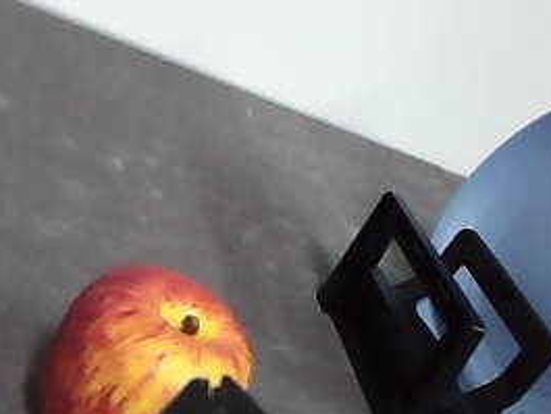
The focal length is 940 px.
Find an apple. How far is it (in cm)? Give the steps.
Pixel: (140, 363)
Edge pixels: (37, 413), (222, 301)
Apparent span = sqrt((222 - 37)**2 + (413 - 301)**2) = 216 px
Actual span ~ 7.9 cm
Distance from the camera = focal length * actual span / apparent span = 940 * 7.9 / 216 = 34.4 cm
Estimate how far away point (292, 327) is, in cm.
50.4
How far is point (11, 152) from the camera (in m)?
0.521
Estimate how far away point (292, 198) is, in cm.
65.3
